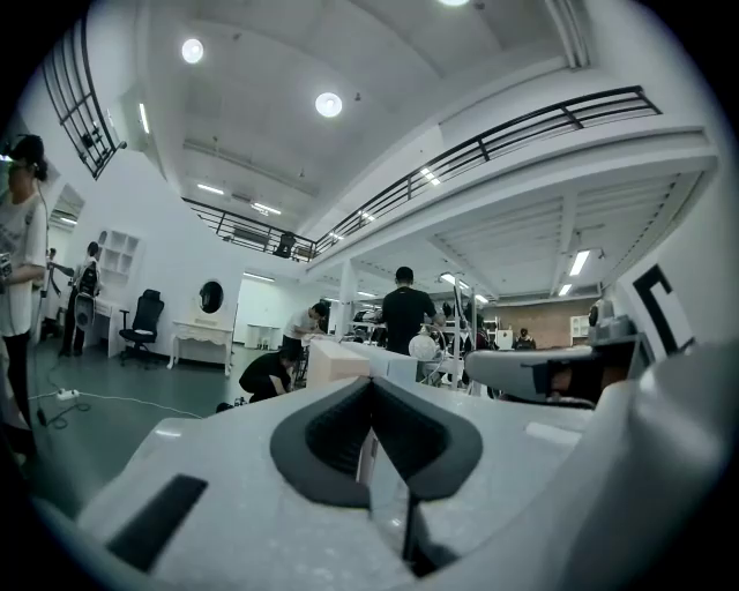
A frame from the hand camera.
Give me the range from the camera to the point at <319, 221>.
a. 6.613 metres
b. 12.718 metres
a
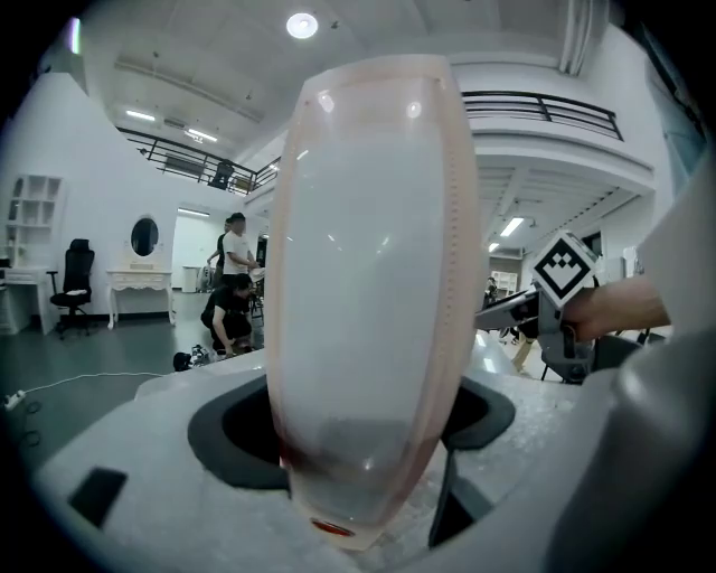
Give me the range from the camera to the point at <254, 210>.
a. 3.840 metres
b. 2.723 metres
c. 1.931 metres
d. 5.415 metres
a
